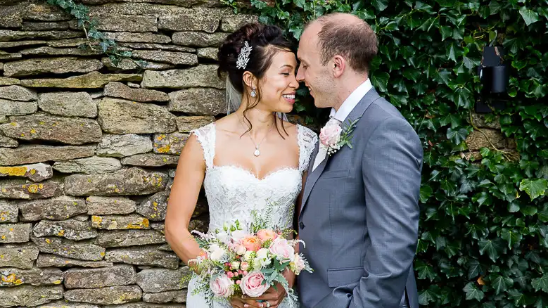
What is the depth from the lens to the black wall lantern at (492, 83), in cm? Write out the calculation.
Edge pixels: (495, 46), (490, 112)
Physical span across the view ≈ 39.3 cm
Apparent span = √((495 − 490)² + (112 − 46)²) = 66 px
Focal length ≈ 570 px
Distance = focal length × physical span / apparent span = 570 × 39.3 / 66 = 339.4 cm
